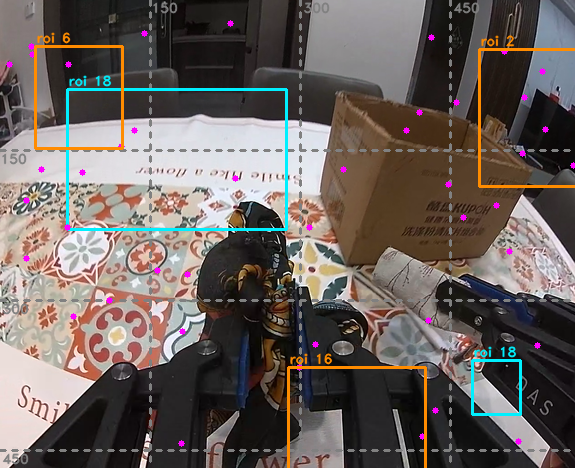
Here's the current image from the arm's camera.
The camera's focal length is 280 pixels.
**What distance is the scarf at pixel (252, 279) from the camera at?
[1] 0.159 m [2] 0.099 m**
[2]

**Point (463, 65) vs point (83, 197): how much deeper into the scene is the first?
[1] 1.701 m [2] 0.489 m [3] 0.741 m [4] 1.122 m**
[1]

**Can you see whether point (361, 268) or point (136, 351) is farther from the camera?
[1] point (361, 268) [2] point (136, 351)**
[1]

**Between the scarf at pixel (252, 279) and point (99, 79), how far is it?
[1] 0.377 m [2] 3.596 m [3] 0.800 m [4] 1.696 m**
[3]

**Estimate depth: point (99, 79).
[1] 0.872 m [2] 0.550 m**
[2]

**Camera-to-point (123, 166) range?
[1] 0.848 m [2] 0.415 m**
[2]

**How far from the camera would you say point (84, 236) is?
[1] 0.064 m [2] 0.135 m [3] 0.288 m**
[3]

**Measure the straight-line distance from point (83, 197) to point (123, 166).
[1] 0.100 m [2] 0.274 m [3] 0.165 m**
[1]

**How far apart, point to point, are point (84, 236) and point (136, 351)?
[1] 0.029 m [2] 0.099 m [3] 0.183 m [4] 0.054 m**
[3]

